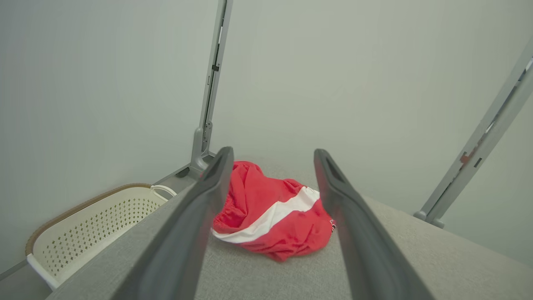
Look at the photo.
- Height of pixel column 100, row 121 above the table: 1.8 centimeters
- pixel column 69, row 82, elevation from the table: 11.2 centimeters
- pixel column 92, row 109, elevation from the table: 5.0 centimeters
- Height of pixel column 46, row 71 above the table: 13.2 centimeters
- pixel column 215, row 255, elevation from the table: 0.0 centimeters
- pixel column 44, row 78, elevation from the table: 12.1 centimeters
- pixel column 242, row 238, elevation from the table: 2.8 centimeters
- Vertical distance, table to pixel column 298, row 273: 0.0 centimeters
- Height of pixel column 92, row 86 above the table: 10.2 centimeters
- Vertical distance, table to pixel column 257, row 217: 4.2 centimeters
